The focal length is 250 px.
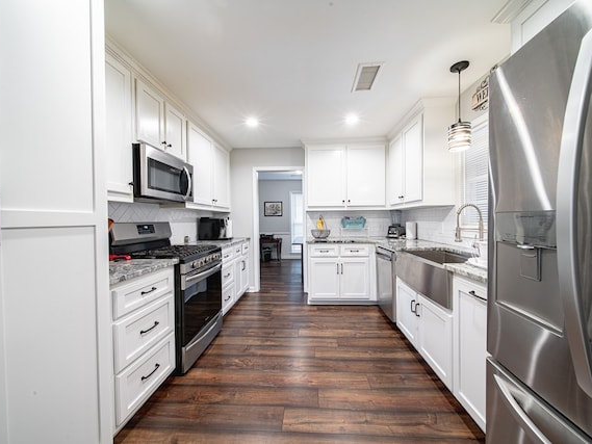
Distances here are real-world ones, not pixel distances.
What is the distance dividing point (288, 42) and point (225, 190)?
2.58m

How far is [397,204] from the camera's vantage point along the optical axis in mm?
3368

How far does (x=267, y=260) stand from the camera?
23.6 ft

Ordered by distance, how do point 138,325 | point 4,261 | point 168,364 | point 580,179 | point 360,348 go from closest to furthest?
point 580,179 → point 4,261 → point 138,325 → point 168,364 → point 360,348

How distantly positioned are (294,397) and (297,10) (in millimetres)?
2454

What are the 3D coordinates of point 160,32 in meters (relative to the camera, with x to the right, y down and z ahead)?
(-0.89, -1.24, 1.64)

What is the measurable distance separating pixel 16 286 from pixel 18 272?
42 millimetres

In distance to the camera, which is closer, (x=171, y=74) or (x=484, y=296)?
(x=484, y=296)

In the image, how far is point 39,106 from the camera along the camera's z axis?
2.78 ft

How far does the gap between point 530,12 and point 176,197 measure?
2694 millimetres

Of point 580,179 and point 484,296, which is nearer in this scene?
point 580,179

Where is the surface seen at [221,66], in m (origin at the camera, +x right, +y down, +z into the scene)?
(-0.59, -1.25, 1.98)

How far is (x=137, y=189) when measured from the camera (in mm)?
1924

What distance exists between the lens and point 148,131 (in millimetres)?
2098

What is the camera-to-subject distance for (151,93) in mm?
2134

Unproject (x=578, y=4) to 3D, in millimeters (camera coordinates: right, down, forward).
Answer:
(736, -565, 626)

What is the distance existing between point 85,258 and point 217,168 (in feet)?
9.13

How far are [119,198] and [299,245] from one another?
20.5 ft

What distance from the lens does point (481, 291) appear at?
1280mm

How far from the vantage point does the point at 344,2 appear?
4.61 ft

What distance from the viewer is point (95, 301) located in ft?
3.46

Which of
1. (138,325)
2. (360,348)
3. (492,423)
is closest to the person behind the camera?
(492,423)
